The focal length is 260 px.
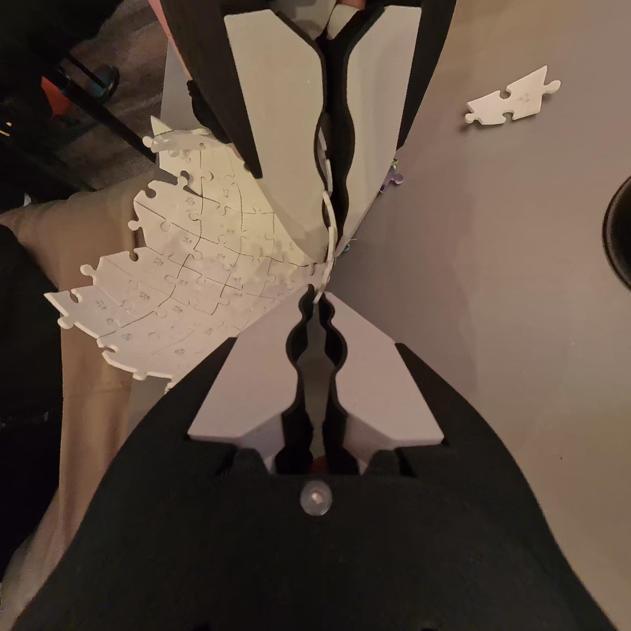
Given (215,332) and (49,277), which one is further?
(49,277)

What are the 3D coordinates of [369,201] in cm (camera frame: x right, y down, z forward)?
(2.5, -5.2, 12.2)

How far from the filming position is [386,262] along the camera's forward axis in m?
0.16

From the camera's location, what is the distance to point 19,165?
0.34 meters

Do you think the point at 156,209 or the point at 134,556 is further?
the point at 156,209

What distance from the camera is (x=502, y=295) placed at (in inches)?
5.54

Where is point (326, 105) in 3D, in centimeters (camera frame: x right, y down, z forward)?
(0.5, -8.3, 10.5)

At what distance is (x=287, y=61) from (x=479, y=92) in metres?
0.15

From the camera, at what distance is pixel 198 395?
7.3cm

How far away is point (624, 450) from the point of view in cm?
11.6

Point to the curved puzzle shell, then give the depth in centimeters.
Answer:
[191,269], 17.2 centimeters

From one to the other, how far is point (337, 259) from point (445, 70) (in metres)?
0.14

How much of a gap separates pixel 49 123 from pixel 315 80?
7.073 feet

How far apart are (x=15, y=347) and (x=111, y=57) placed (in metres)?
2.23

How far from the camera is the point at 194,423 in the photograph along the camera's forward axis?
6.7 centimetres

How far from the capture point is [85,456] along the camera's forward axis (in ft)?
0.74

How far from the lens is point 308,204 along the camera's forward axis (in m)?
0.11

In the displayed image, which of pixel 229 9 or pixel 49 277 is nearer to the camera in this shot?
pixel 229 9
